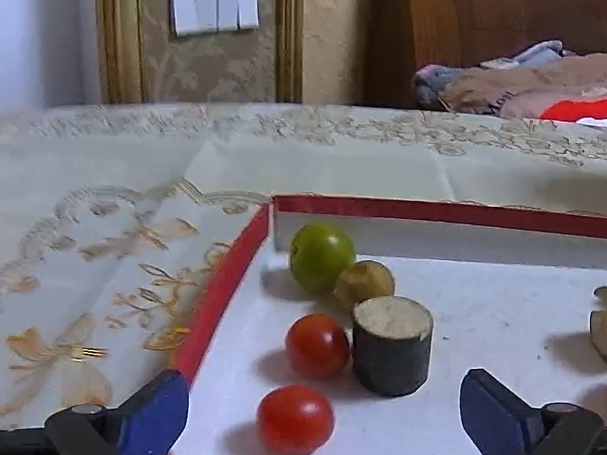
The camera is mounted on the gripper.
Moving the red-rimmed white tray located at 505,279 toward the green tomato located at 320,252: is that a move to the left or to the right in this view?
Left
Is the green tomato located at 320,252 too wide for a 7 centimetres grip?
Nope
